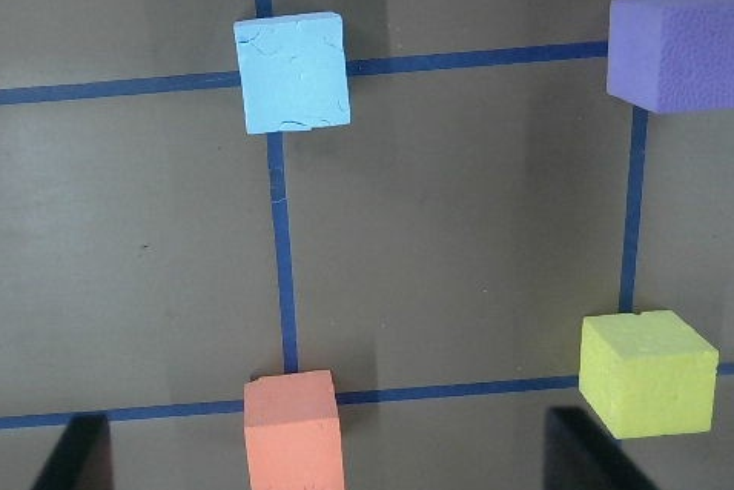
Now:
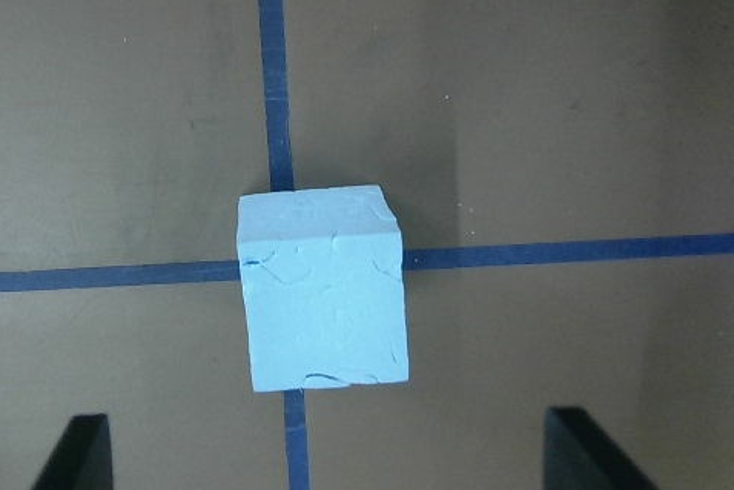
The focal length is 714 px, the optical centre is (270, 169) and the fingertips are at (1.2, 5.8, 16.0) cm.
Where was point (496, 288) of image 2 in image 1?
[418, 87]
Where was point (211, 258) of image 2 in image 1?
[216, 70]
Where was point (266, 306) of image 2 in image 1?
[254, 72]
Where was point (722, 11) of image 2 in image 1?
out of view
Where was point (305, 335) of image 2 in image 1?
[280, 93]
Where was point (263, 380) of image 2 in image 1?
[253, 125]
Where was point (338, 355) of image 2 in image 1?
[303, 106]
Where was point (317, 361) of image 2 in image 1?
[289, 112]
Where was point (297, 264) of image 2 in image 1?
[273, 41]
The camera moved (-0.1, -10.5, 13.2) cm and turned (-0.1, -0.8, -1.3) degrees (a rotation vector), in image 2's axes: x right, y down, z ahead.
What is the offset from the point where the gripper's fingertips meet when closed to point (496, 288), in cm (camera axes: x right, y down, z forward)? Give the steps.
Match in image 1: (418, 87)
Lens distortion: small
With the camera's turn undone = (418, 87) rotated by (0.1, 0.8, 1.3) degrees = (430, 89)
Parallax in y = 89 - 288 = -199 px
Pixels from centre = 89 - 169 = -80 px
Depth = (focal length * move down - pixels from centre * move ahead) / parallax = (714 * (-10.5) - (-80) * 13.2) / (-199) = (-7497 - (-1056)) / (-199) = -6441 / (-199) = 32.4 cm
Right of the camera = (x - centre x) * depth / focal length = (496 - 270) * 32.4 / 714 = 10.3 cm
Down from the camera = (y - centre y) * depth / focal length = (288 - 169) * 32.4 / 714 = 5.4 cm
Offset = (right, down, depth) - fingertips = (10.3, 5.4, 32.4) - (1.2, 5.8, 16.0) = (9.1, -0.4, 16.4) cm
Would closing now pinch that exact spot? no
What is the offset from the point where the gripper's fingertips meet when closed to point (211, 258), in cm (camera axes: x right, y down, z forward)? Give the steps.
Match in image 1: (216, 70)
Lens distortion: small
With the camera's turn undone = (216, 70) rotated by (0.1, 0.8, 1.3) degrees = (228, 68)
Parallax in y = 68 - 258 = -190 px
Pixels from centre = 68 - 169 = -101 px
Depth = (focal length * move down - pixels from centre * move ahead) / parallax = (714 * (-10.5) - (-101) * 13.2) / (-190) = (-7497 - (-1333.2)) / (-190) = -6163.8 / (-190) = 32.4 cm
Right of the camera = (x - centre x) * depth / focal length = (211 - 270) * 32.4 / 714 = -2.7 cm
Down from the camera = (y - centre y) * depth / focal length = (258 - 169) * 32.4 / 714 = 4.0 cm
Offset = (right, down, depth) - fingertips = (-2.7, 4.0, 32.4) - (1.2, 5.8, 16.0) = (-3.9, -1.8, 16.4) cm
Would closing now pinch that exact spot? no
